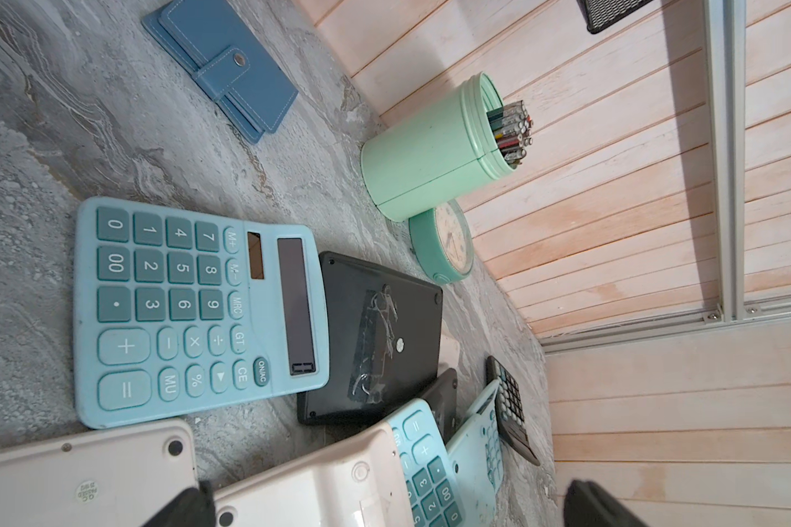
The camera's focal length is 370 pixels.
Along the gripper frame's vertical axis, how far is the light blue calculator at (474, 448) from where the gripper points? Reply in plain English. In the tool frame, the vertical correction needed to align with the light blue calculator at (474, 448) is 0.228 metres down.
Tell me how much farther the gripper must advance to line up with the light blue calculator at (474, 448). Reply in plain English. Along the gripper's pointing direction, the light blue calculator at (474, 448) lies ahead of the fingertips by 0.212 metres.
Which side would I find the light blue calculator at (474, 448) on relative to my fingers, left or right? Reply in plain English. From the hand's current position, the light blue calculator at (474, 448) is to the right.
